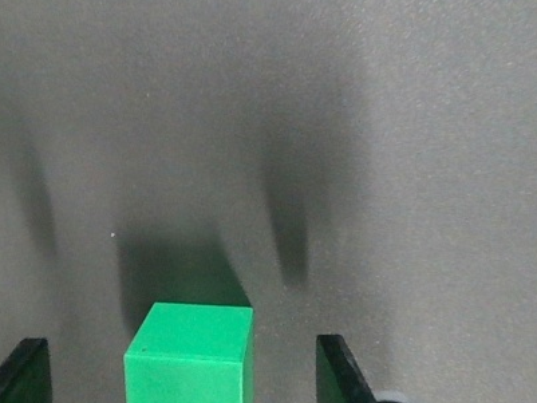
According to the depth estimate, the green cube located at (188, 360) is 14.2cm from the camera.
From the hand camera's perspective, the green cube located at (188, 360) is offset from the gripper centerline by 1.4cm up.
